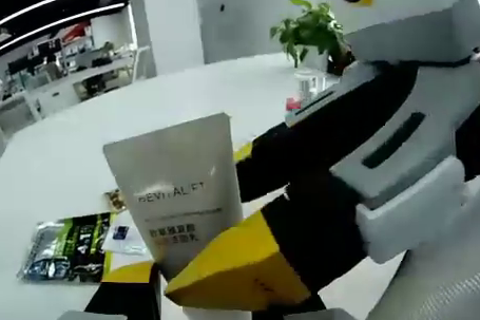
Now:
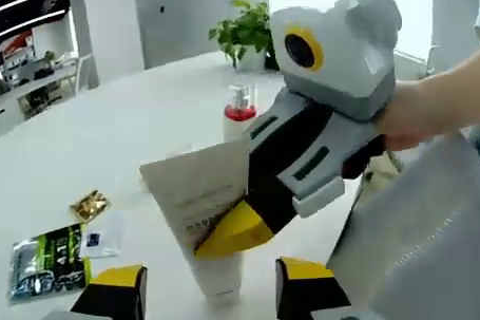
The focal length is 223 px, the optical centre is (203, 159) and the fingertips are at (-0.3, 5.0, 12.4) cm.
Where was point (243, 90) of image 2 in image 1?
[308, 80]
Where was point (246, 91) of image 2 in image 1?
[312, 82]
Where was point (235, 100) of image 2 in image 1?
[299, 93]
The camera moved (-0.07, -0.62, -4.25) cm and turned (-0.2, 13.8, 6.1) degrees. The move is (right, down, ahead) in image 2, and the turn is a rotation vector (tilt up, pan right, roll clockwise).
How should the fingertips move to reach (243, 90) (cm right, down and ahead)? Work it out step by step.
Match in image 1: (308, 80)
Lens distortion: too large to triangulate
Depth by eye ≈ 27.5 cm
Right of the camera ≈ 5.1 cm
Down from the camera ≈ -8.9 cm
From the fingertips = (right, down, depth) - fingertips = (5.1, -8.9, 27.5) - (-0.3, 5.0, 12.4) = (5.4, -13.9, 15.1) cm
Would closing now pinch that exact spot? no
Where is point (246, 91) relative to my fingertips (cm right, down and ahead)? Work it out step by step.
Match in image 1: (312, 82)
Lens distortion: too large to triangulate
Depth by eye ≈ 27.8 cm
Right of the camera ≈ 5.6 cm
Down from the camera ≈ -8.8 cm
From the fingertips = (right, down, depth) - fingertips = (5.6, -8.8, 27.8) - (-0.3, 5.0, 12.4) = (5.9, -13.8, 15.4) cm
Would closing now pinch that exact spot? no
